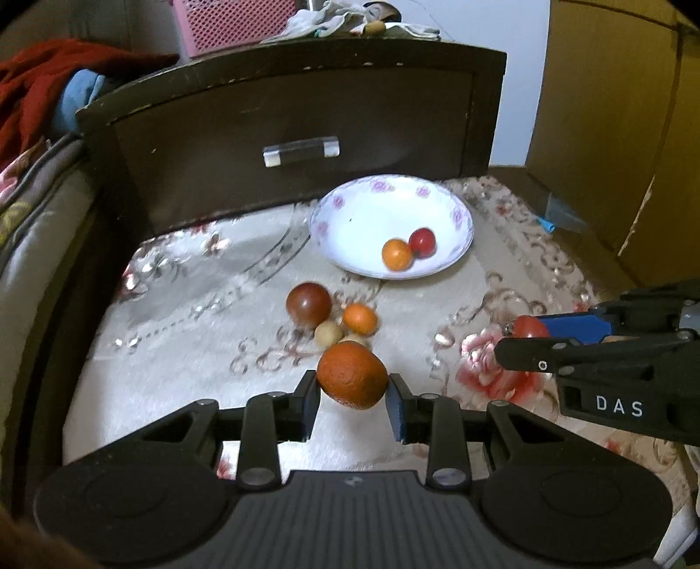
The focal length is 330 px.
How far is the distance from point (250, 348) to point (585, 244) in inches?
34.57

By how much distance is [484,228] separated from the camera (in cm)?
38.4

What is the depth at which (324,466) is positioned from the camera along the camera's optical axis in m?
0.226

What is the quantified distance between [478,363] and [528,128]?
90.5 centimetres

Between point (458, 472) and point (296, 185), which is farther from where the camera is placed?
point (296, 185)

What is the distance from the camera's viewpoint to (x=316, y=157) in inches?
14.33

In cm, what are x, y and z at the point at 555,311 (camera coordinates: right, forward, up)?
(21.5, 29.7, -0.8)

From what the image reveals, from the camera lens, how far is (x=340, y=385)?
13.4 cm

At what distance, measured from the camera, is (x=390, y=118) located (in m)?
0.359

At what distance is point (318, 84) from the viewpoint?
308mm

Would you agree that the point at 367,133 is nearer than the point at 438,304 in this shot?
No

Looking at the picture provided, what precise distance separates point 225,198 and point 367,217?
0.188 metres

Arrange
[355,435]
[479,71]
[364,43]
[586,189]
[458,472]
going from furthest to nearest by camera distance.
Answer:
[586,189] > [479,71] > [364,43] > [355,435] > [458,472]

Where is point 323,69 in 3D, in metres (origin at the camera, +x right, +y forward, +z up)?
(-0.033, 0.295, 0.261)

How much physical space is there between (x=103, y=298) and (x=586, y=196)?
1.040 m

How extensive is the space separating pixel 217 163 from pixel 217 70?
11.9 centimetres

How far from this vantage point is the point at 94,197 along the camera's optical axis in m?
0.331

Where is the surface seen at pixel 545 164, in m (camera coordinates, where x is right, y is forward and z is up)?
(0.583, 0.794, 0.421)

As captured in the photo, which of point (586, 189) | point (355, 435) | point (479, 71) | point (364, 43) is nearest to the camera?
point (355, 435)

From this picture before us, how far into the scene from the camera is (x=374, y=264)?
34.5 cm

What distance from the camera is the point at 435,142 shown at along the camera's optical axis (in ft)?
1.291

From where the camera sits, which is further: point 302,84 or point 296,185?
point 296,185

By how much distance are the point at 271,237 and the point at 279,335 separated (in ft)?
0.474
